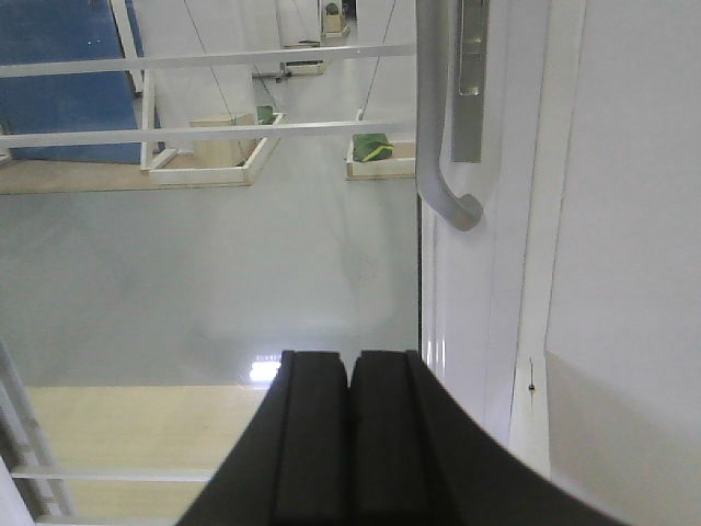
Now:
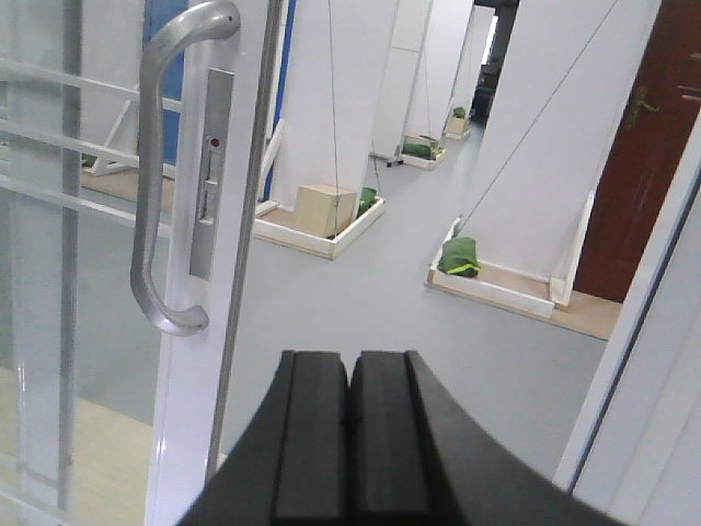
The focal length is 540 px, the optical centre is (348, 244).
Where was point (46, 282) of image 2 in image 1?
out of view
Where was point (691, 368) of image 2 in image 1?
[562, 90]
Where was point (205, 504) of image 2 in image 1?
on the gripper
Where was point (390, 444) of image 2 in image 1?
on the gripper
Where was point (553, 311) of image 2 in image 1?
hidden
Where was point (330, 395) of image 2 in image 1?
on the gripper
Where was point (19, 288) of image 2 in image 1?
out of view
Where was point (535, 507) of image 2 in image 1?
on the gripper
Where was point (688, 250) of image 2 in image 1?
out of view
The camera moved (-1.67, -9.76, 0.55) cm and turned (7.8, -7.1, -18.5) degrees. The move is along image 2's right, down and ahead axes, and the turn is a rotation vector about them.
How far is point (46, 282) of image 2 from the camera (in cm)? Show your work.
Same point in image 1: out of view, so can't triangulate
Depth by eye ≈ 67.4 cm
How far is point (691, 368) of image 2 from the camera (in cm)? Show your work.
Same point in image 1: (562, 90)
Lens distortion: small
With the camera's turn undone = (562, 90) rotated by (-7.8, 7.1, 18.5) degrees = (666, 248)
Disparity in y = 248 − 368 = -120 px
Pixels from centre = 248 − 244 = 4 px
Depth = (focal length × move down − pixels from centre × move ahead) ÷ disparity = (540 × (-9.76) − 4 × 0.55) ÷ (-120) = (-5270.4 − 2.2) ÷ (-120) = -5272.6 ÷ (-120) = 43.9 cm
